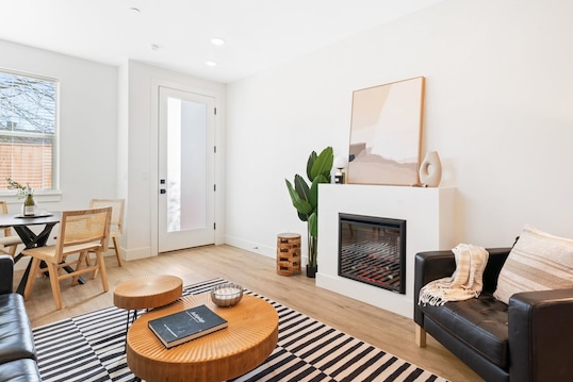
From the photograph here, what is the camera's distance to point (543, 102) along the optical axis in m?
2.12

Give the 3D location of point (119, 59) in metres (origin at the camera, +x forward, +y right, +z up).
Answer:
(4.17, -2.25, 1.79)

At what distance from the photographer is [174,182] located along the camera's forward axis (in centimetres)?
474

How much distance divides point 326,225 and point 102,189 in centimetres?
327

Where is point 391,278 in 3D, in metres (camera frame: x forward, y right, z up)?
(2.73, 0.93, -0.77)

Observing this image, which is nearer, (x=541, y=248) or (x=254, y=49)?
(x=541, y=248)

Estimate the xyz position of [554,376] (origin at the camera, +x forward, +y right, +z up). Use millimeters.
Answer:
(1315, 1140, -786)

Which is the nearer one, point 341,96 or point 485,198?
point 485,198

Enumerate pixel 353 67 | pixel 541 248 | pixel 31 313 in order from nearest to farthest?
1. pixel 541 248
2. pixel 31 313
3. pixel 353 67

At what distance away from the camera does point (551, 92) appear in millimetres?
2085

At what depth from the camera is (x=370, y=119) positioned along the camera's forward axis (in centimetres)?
311

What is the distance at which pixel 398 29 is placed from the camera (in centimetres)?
291

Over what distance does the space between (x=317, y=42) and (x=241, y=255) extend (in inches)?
119

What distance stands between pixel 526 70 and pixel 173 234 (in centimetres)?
458

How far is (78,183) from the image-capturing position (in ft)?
13.9

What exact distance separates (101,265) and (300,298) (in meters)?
2.02

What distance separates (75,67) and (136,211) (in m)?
2.08

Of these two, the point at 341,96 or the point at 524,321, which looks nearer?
the point at 524,321

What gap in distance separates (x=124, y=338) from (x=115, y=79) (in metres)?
3.70

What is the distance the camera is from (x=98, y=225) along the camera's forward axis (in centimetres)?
308

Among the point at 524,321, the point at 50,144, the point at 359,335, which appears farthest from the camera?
the point at 50,144

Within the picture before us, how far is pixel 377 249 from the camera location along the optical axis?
9.46 feet

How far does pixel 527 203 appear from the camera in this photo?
87.4 inches
